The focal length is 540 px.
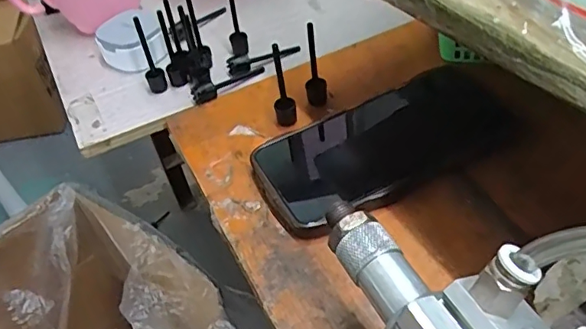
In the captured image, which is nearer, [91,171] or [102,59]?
[102,59]

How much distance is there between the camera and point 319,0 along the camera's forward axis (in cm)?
50.0

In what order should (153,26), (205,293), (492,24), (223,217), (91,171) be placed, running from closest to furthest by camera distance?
(492,24)
(223,217)
(153,26)
(205,293)
(91,171)

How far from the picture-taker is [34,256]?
72.8 cm

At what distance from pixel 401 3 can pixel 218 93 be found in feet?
0.624

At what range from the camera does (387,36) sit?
44.3cm

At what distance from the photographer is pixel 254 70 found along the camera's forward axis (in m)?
0.433

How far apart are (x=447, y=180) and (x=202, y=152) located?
165 millimetres

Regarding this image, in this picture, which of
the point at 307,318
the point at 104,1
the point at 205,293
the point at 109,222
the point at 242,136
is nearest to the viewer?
the point at 307,318

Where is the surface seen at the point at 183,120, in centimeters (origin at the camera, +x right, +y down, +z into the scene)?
(-8.2, -3.3, 40.3)

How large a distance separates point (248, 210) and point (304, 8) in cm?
23.6

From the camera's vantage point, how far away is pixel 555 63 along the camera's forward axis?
19.3 centimetres

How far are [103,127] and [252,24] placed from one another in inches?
6.08

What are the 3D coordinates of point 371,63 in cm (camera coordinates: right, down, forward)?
(6.1, -7.8, 42.0)

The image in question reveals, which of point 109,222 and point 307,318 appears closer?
point 307,318

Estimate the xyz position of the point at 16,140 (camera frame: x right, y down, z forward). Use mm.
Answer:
(-749, -65, 1468)

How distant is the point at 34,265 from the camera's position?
2.392ft

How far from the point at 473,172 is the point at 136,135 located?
0.798 feet

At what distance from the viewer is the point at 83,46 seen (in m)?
0.483

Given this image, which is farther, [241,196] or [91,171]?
[91,171]

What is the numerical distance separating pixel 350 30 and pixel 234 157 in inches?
8.00

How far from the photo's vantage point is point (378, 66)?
1.378 ft

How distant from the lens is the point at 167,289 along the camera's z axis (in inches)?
25.54
